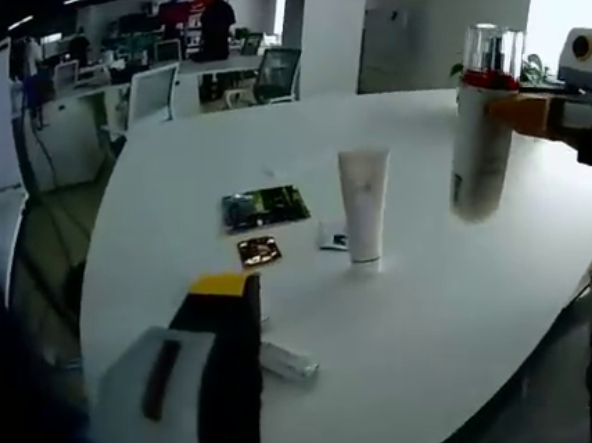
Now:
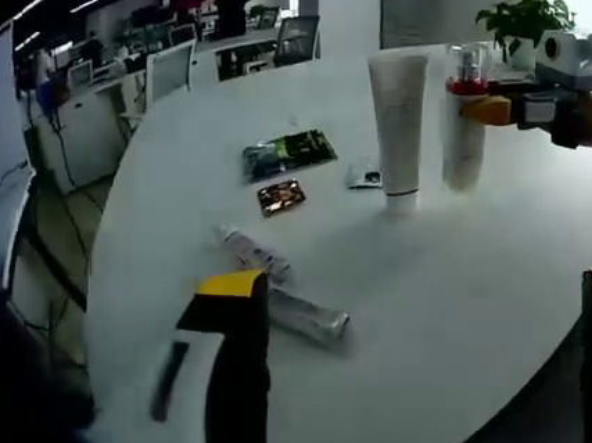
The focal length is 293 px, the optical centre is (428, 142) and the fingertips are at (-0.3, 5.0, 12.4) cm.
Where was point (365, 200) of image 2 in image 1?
[333, 261]
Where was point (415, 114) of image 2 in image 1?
[376, 193]
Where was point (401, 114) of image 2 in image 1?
[363, 192]
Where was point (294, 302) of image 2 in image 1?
[272, 348]
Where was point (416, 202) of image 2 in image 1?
[379, 266]
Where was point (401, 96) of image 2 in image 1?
[363, 179]
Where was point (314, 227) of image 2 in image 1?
[289, 283]
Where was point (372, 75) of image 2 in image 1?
[340, 160]
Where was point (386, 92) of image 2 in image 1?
[350, 179]
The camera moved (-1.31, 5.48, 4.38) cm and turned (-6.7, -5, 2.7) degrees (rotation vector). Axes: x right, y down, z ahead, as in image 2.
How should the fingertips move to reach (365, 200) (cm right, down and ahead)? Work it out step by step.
In image 1: (333, 261)
Lens distortion: too large to triangulate
Depth ≈ 36.5 cm
Right of the camera ≈ -8.1 cm
Down from the camera ≈ 7.4 cm
Offset = (right, down, depth) - fingertips = (-8.1, 7.4, 36.5) - (-0.3, 5.0, 12.4) = (-7.8, 2.4, 24.1) cm
Would the fingertips close on that exact spot? no
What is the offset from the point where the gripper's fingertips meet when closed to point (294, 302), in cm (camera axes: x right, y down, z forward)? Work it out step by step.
In image 1: (272, 348)
Lens distortion: too large to triangulate
Depth ≈ 19.8 cm
Right of the camera ≈ -11.1 cm
Down from the camera ≈ 13.3 cm
Offset = (right, down, depth) - fingertips = (-11.1, 13.3, 19.8) - (-0.3, 5.0, 12.4) = (-10.8, 8.3, 7.4) cm
Would the fingertips close on that exact spot? no
